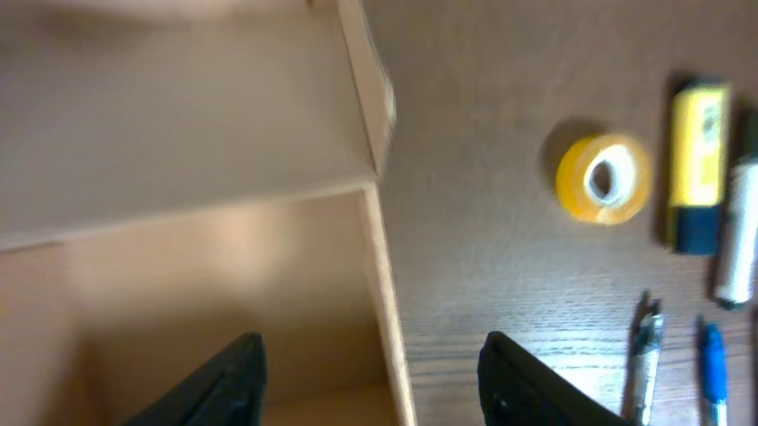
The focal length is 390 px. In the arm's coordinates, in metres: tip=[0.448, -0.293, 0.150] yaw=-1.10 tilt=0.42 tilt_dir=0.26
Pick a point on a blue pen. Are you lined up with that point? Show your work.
Blue pen: pixel (712, 350)
Spot straight below the gripper: (357, 254)
Error right in the image ≈ 0.250 m
Error up in the image ≈ -0.070 m
Image right, in the arm's axes = (cos(yaw), sin(yaw)) = (cos(-1.10), sin(-1.10)) = (0.454, -0.891)
Image up, in the arm's axes = (-sin(yaw), cos(yaw)) = (0.891, 0.454)
Move = error right × image right + error up × image up = 0.250 × (0.454, -0.891) + (-0.070) × (0.891, 0.454) = (0.051, -0.255) m
Target = tip + move = (0.448, -0.293) + (0.051, -0.255) = (0.499, -0.548) m
Length of the move = √(0.051² + (-0.255)²) = 0.260 m
Lined up (within 0.02 m)? 0.260 ≥ 0.02, so no
